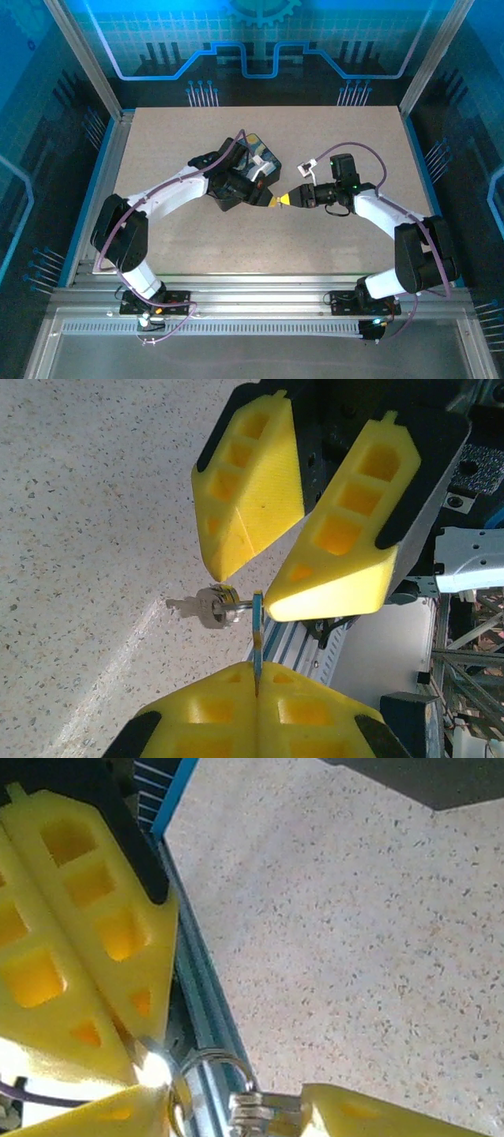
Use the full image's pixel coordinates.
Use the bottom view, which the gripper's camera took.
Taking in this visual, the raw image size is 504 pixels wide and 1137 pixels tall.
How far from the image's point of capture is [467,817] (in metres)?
0.273

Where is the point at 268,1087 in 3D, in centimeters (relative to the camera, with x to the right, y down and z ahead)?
(1.0, 9.3, 36.9)

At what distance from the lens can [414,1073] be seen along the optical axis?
0.878 ft

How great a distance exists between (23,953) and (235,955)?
34.7cm

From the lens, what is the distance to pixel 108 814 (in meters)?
0.113

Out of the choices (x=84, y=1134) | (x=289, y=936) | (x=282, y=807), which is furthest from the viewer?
(x=282, y=807)

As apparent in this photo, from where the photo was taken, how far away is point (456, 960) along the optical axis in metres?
0.261

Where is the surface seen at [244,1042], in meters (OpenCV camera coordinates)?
(-0.006, 0.070, 0.406)

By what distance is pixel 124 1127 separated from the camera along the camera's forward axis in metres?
0.075

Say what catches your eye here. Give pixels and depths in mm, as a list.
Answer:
- table (445,932): 270 mm

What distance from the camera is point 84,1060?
0.103 metres

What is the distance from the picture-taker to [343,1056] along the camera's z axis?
313mm

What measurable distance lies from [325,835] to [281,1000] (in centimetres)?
11.9

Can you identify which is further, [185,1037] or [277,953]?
[185,1037]

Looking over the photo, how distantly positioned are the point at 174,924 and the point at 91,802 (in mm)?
31

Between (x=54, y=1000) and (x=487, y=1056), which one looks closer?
(x=54, y=1000)

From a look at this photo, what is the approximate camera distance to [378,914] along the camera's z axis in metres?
0.315
